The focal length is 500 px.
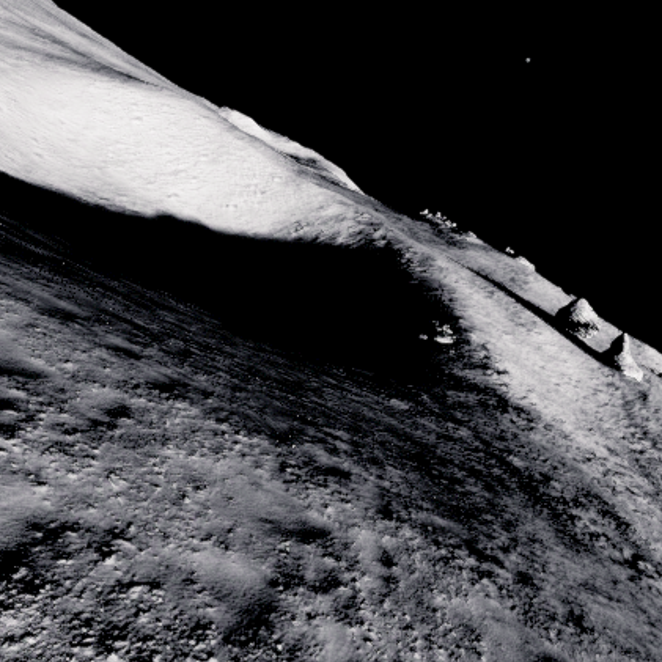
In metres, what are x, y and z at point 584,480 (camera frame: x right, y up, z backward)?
(13.79, -8.00, -27.23)

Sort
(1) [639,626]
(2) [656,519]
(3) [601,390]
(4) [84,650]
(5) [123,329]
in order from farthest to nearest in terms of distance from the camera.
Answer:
(3) [601,390]
(2) [656,519]
(1) [639,626]
(5) [123,329]
(4) [84,650]

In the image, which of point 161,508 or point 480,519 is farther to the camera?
point 480,519

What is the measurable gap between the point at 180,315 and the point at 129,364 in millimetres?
6291

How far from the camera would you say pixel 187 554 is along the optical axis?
205 inches

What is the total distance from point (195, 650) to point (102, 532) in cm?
133

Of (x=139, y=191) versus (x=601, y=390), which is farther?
(x=139, y=191)

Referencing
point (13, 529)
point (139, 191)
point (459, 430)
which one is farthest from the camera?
point (139, 191)

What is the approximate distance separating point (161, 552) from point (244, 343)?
1089 cm

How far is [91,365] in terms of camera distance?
7359mm

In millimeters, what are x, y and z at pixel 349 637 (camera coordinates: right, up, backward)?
(220, -3128, -5476)

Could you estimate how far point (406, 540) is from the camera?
26.6ft

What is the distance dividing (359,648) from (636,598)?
11.4 m

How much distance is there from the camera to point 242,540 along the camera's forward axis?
5.88m

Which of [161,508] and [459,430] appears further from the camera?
[459,430]

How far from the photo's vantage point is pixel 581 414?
5690cm

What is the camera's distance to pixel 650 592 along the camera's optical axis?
14.7 meters

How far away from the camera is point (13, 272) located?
29.5ft

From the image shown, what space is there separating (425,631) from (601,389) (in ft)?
244

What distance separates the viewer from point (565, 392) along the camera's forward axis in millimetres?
61353

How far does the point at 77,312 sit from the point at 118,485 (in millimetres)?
4551

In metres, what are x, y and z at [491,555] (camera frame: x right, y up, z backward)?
(3.04, -4.17, -9.65)

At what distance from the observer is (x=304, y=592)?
18.7 ft
